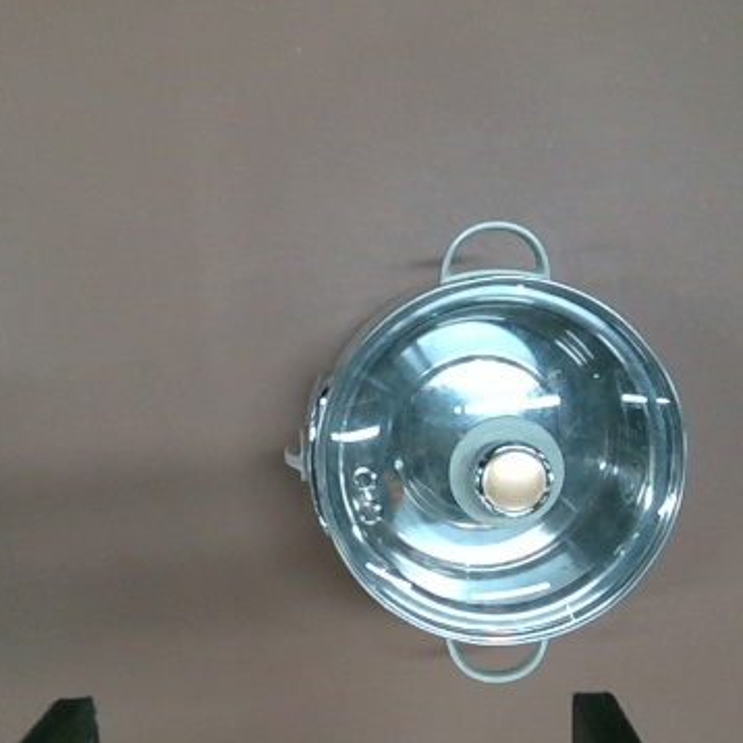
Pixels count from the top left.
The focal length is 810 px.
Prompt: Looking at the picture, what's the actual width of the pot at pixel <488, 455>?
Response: 243 mm.

